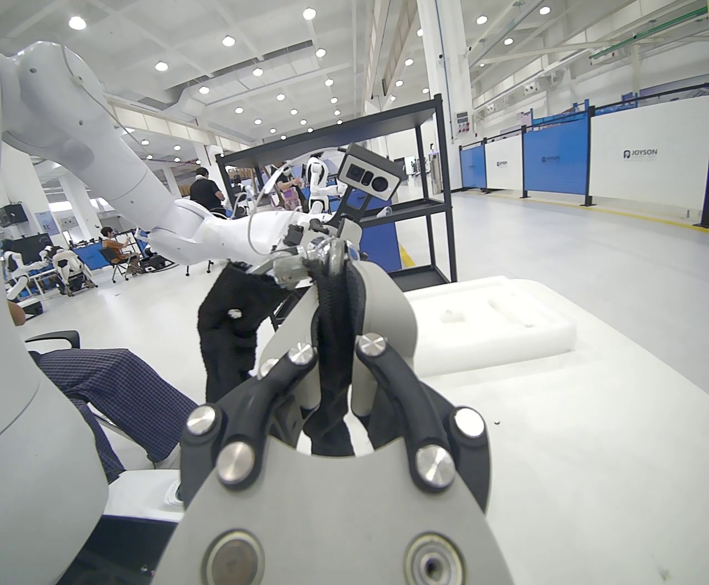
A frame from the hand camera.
From this vantage point, how far off is the spot at (328, 99)?
5.36 meters
From this vantage point, how far off is the spot at (611, 376)?
0.31 meters
From this vantage point, how far off is the spot at (352, 189)?
0.31 meters
